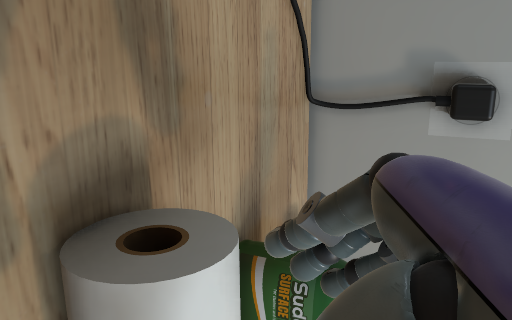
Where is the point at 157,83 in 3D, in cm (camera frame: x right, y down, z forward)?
(-5.4, -4.2, 23.7)

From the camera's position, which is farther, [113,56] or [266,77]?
[266,77]

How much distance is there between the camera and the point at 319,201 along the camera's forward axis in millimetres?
161

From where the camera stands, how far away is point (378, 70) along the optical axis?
475mm

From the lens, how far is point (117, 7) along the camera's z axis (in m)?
0.203

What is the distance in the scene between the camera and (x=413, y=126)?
18.66 inches

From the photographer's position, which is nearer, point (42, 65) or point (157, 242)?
point (42, 65)

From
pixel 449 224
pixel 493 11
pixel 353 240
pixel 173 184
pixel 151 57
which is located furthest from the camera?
pixel 493 11

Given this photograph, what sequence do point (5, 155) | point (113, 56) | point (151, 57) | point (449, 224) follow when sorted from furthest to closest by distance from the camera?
point (151, 57), point (113, 56), point (5, 155), point (449, 224)

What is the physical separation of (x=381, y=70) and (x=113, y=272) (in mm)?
395

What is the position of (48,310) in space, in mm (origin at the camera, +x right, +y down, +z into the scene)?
(-88, 64, 183)

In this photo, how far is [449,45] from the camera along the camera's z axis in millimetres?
441

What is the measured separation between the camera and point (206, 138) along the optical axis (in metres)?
0.291

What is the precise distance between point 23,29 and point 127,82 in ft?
0.196

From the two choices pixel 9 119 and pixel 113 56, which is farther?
pixel 113 56

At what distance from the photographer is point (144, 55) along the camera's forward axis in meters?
0.225

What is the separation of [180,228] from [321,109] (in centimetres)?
34.8

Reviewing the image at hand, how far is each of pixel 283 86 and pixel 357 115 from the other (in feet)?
0.399

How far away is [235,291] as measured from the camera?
18.1 cm

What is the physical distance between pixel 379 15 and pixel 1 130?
1.334 feet

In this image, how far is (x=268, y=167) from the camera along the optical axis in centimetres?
40.1

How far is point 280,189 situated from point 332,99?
5.40 inches

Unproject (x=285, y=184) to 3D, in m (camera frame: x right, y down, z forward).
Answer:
(0.031, 0.026, 0.450)
